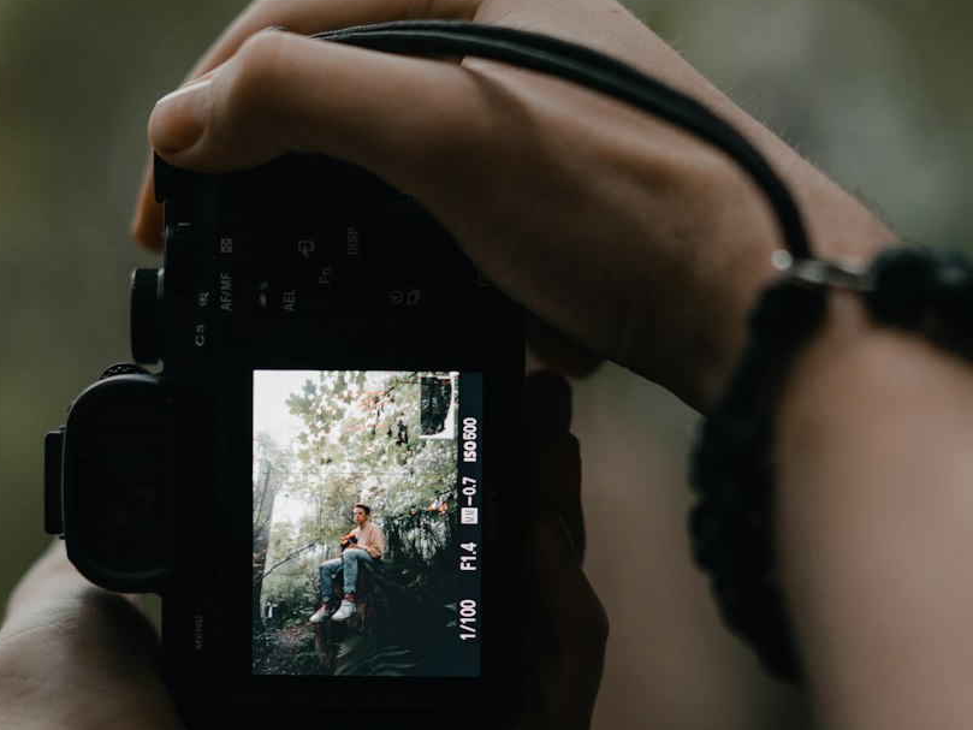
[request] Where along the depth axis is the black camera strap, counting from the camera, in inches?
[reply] Approx. 11.1 inches
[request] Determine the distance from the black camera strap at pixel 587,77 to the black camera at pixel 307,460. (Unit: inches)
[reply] Approx. 3.8 inches
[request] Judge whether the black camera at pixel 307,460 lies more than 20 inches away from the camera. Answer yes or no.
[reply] No
